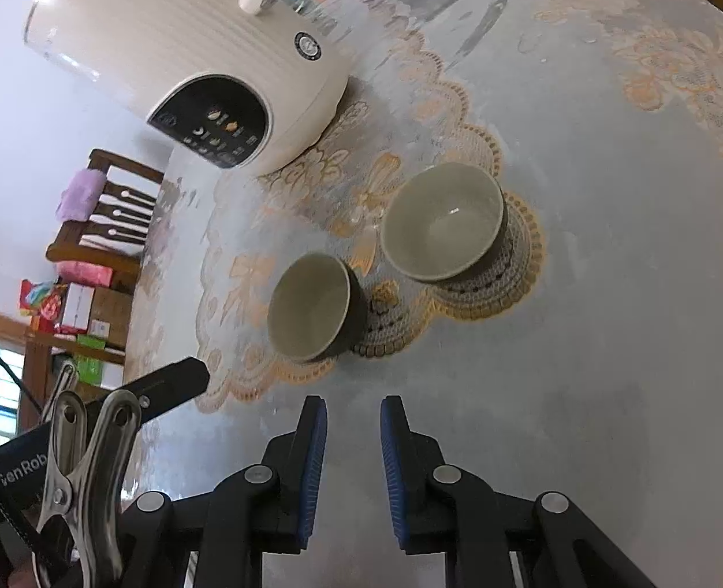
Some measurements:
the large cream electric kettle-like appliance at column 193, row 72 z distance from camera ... 20 centimetres
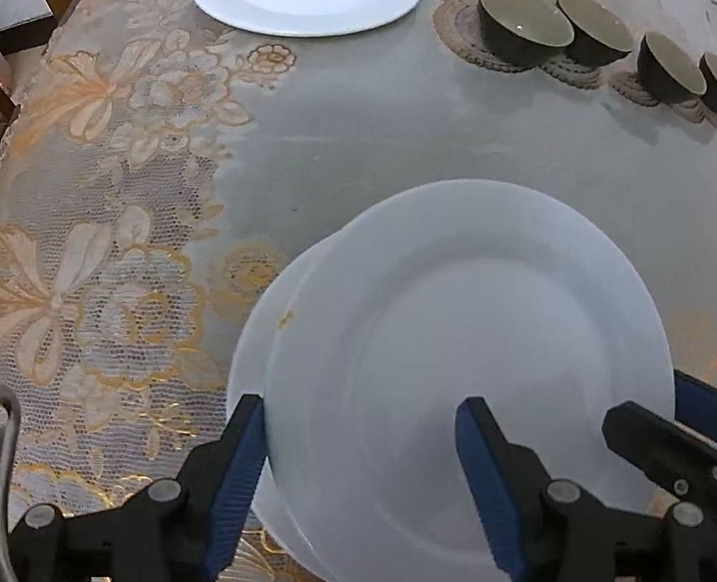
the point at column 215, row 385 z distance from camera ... 16 centimetres
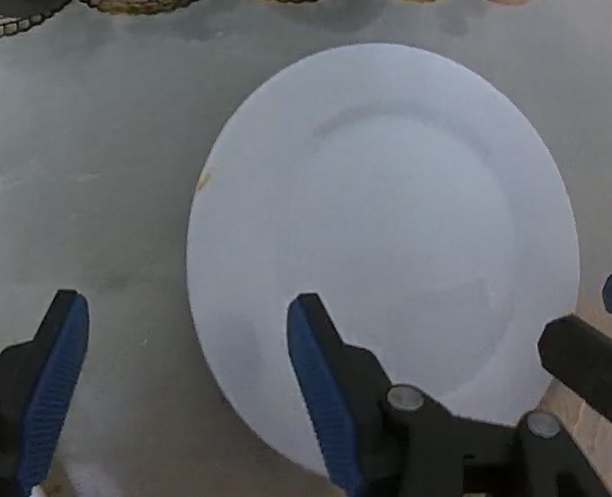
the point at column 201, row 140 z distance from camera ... 15 centimetres
